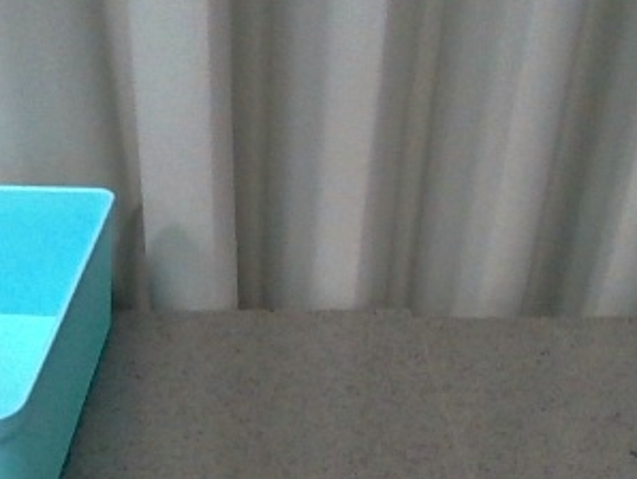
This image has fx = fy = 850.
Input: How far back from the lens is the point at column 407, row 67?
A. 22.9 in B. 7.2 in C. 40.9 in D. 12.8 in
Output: A. 22.9 in
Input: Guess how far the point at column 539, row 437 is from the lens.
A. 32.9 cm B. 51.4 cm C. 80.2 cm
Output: B. 51.4 cm
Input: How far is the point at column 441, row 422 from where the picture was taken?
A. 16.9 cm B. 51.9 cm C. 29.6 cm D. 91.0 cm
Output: B. 51.9 cm
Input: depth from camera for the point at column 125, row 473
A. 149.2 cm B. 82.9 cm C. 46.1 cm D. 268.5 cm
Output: C. 46.1 cm
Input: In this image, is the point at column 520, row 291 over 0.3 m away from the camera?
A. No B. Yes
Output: B. Yes
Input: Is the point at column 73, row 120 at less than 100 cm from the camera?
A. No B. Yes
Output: B. Yes
